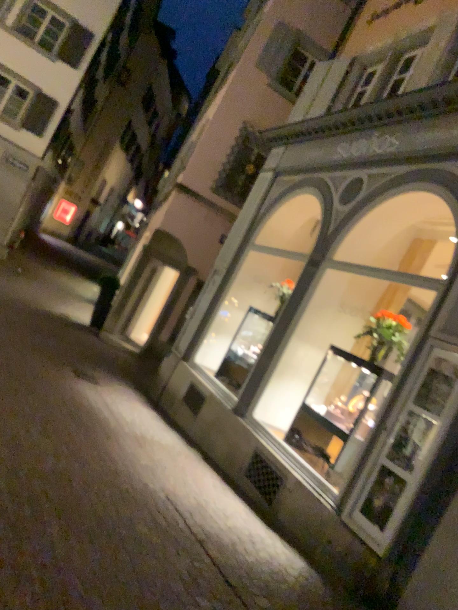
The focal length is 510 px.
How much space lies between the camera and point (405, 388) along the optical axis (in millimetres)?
4059

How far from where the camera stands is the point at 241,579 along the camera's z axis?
3.20 m

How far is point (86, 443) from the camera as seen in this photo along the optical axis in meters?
4.47

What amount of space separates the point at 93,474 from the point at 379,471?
218 centimetres

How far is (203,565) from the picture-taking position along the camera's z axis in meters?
3.18

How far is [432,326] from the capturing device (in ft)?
13.4

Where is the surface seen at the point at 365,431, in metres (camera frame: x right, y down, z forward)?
(1.21, 1.18, 4.54)

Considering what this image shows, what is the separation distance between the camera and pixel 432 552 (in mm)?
3422

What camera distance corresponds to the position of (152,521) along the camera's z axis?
347 cm

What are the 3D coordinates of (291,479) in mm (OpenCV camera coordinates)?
(577, 1664, 4730)

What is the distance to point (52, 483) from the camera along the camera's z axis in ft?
10.9

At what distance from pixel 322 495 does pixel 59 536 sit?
2397 millimetres

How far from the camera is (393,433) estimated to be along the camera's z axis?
3.96 m

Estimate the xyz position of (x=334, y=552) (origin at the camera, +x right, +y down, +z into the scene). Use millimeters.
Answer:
(797, 1923, 3877)
